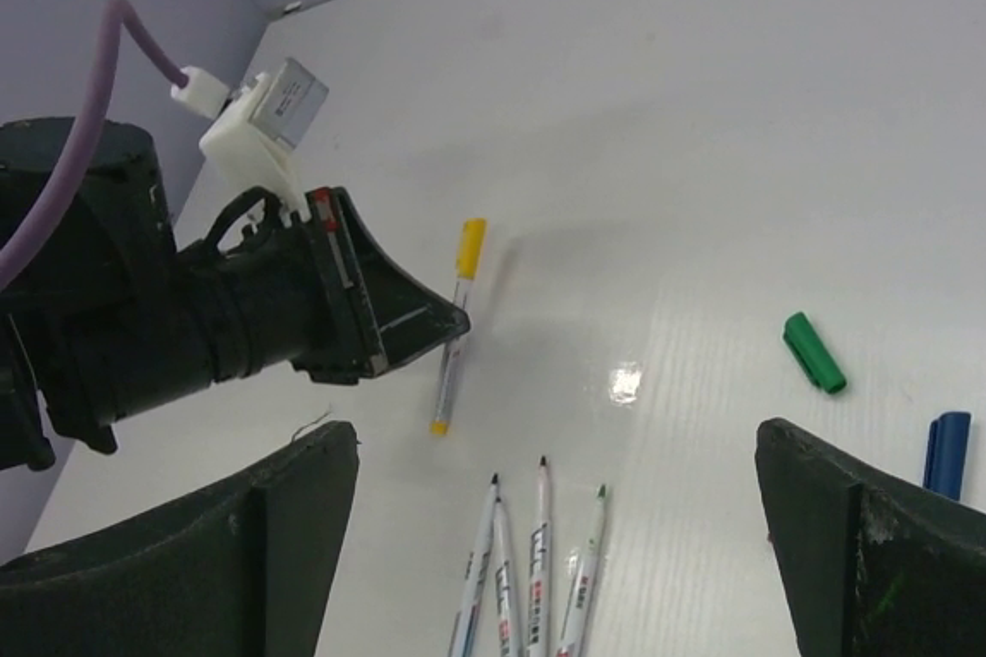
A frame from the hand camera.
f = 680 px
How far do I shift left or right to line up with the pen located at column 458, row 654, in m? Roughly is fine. left by 0.05
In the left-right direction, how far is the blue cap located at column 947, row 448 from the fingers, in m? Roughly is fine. right by 0.16
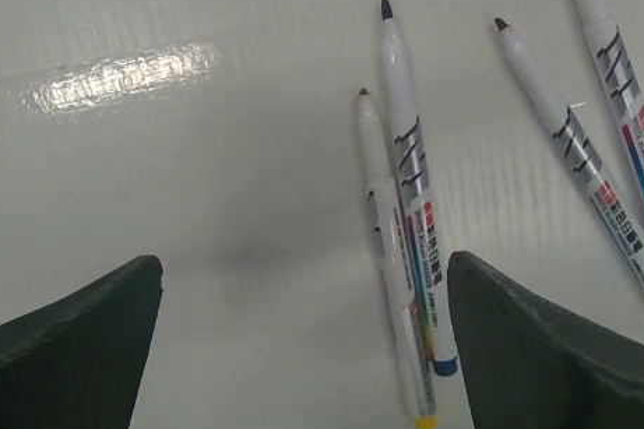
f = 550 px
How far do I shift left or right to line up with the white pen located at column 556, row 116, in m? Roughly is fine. right by 0.08
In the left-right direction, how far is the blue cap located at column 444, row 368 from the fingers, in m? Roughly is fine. right by 0.05
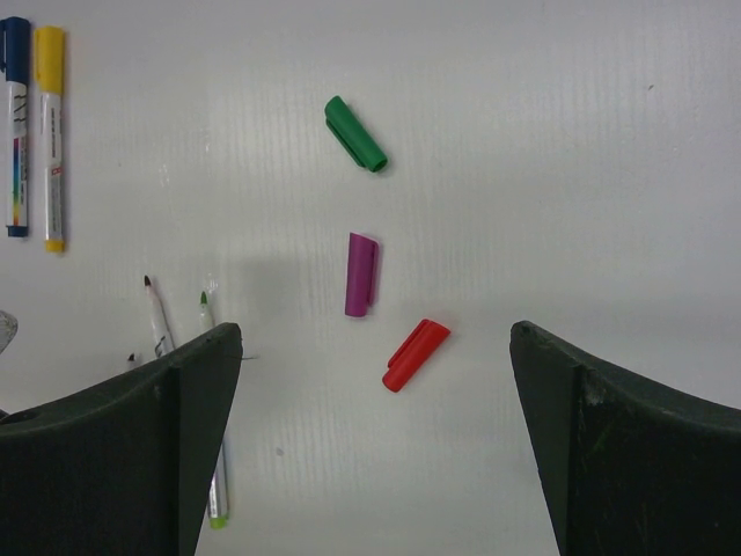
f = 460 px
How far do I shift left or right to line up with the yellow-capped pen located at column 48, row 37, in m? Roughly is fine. left by 0.20
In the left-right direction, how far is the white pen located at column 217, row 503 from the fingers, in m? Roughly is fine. left by 0.09
